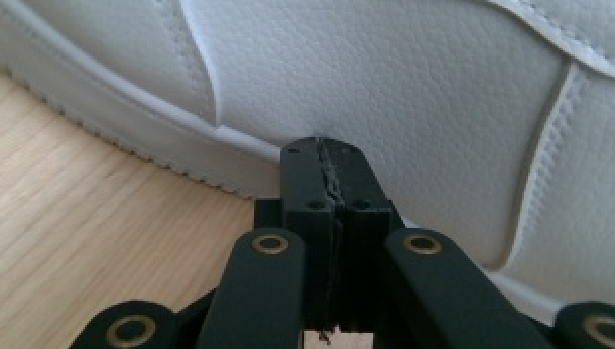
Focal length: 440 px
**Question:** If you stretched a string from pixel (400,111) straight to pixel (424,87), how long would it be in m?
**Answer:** It comes to 0.008 m.

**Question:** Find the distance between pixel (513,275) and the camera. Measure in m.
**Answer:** Somewhere near 0.116 m.

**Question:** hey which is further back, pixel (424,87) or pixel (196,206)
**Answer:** Pixel (196,206) is further away.

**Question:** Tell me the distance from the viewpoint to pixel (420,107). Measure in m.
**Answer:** I'd estimate 0.103 m.

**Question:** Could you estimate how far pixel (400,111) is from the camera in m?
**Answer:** I'd say 0.104 m.

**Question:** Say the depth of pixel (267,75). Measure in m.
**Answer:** Roughly 0.103 m.

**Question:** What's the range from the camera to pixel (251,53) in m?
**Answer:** Close to 0.100 m.

